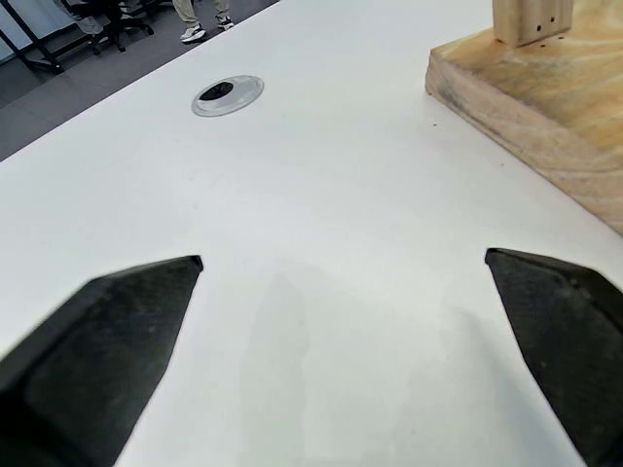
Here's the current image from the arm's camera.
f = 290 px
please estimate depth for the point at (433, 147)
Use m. 0.190 meters.
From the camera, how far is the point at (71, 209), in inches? Close to 8.5 inches.
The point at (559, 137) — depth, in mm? The point at (559, 137) sits about 144 millimeters away.
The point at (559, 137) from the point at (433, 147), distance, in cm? ~6.5 centimeters
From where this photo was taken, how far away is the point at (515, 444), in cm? 9.6 centimeters from the camera.
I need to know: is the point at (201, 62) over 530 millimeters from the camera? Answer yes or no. no
